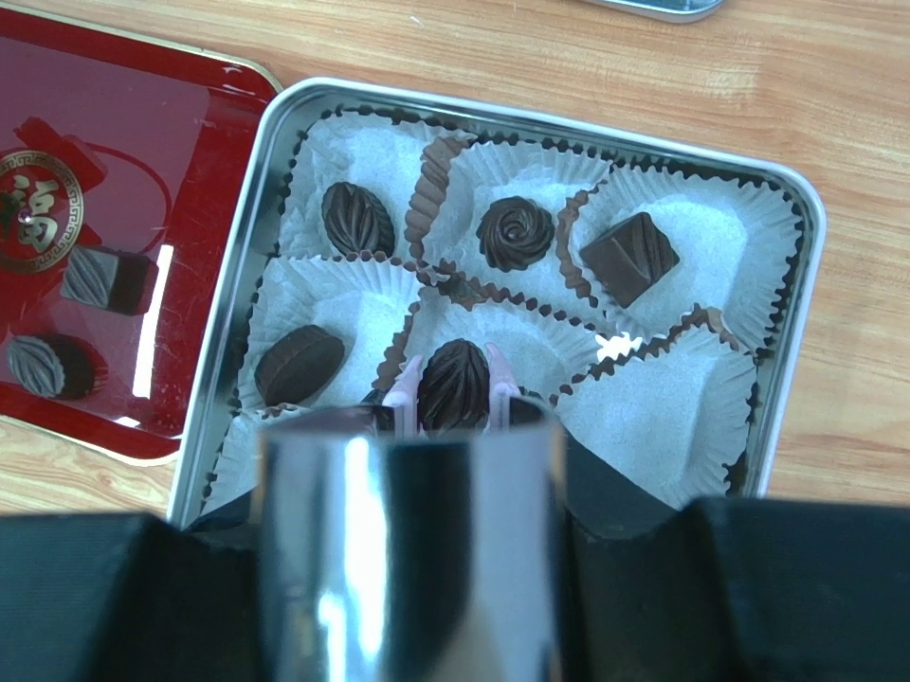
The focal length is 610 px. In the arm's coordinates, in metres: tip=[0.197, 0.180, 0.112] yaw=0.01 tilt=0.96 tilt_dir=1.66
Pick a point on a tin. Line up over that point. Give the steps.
Tin: pixel (225, 313)
Going straight down, the gripper lands at: (478, 398)
Gap right in the image ≈ -0.084 m
Gap up in the image ≈ 0.031 m
Image right, in the arm's axes = (cos(yaw), sin(yaw)) = (cos(0.01), sin(0.01)) = (1.000, 0.010)
Image up, in the arm's axes = (-sin(yaw), cos(yaw)) = (-0.010, 1.000)
Move = gap right * image right + gap up * image up = -0.084 * (1.000, 0.010) + 0.031 * (-0.010, 1.000) = (-0.084, 0.030) m
Target = tip + move = (0.197, 0.180) + (-0.084, 0.030) = (0.113, 0.210) m
Distance to move = sqrt((-0.084)^2 + 0.030^2) = 0.089 m
Lined up to begin with (within 0.02 m)? 0.089 >= 0.02, so no
